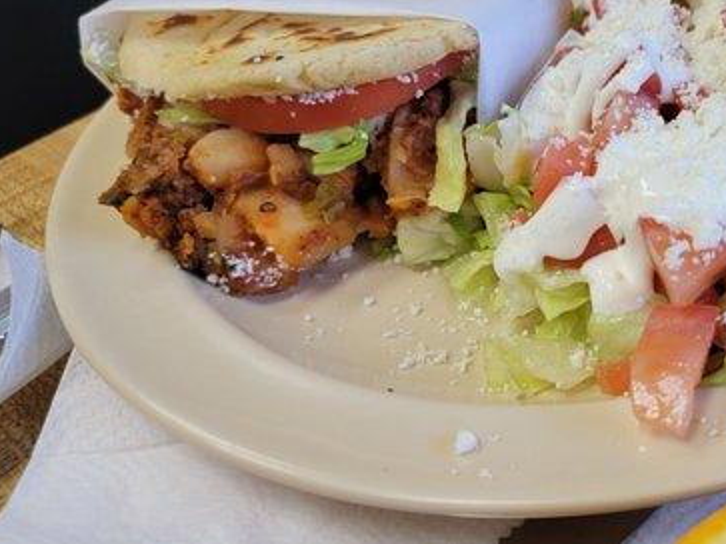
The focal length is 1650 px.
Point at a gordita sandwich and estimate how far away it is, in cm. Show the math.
Pixel: (285, 135)
Edge pixels: (101, 199), (473, 103)
Span in pixels = √((473 - 101)² + (199 - 103)²) = 384 px
True span ≈ 10.4 cm
Distance from the camera = focal length · true span / span in pixels = 1650 · 10.4 / 384 = 44.7 cm
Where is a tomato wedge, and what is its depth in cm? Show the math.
Pixel: (333, 105)
Edge pixels: (213, 115), (467, 59)
Span in pixels = √((467 - 213)² + (115 - 59)²) = 260 px
True span ≈ 7.0 cm
Distance from the camera = focal length · true span / span in pixels = 1650 · 7.0 / 260 = 44.4 cm
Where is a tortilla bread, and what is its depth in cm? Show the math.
Pixel: (275, 51)
Edge pixels: (119, 59), (475, 43)
Span in pixels = √((475 - 119)² + (59 - 43)²) = 356 px
True span ≈ 9.6 cm
Distance from the camera = focal length · true span / span in pixels = 1650 · 9.6 / 356 = 44.5 cm
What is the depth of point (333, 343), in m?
0.427
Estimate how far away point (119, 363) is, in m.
0.390
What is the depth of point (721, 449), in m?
0.362
